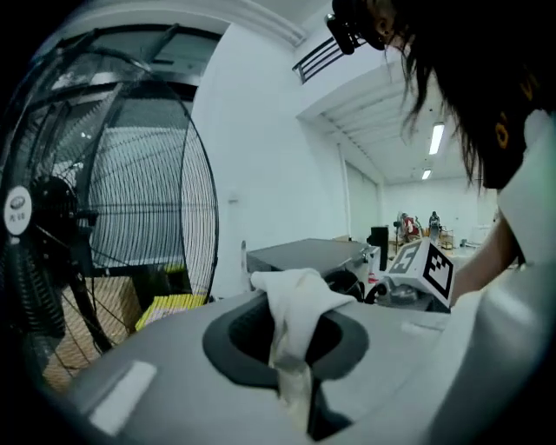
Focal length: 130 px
[INFO] proximity winner the point at [197, 206] vs the point at [389, 150]: the point at [197, 206]
[INFO] proximity winner the point at [291, 212] vs the point at [233, 148]: the point at [233, 148]
[INFO] depth reading for the point at [246, 202]: 101 centimeters
[INFO] camera range to the point at [241, 148]: 97 centimeters
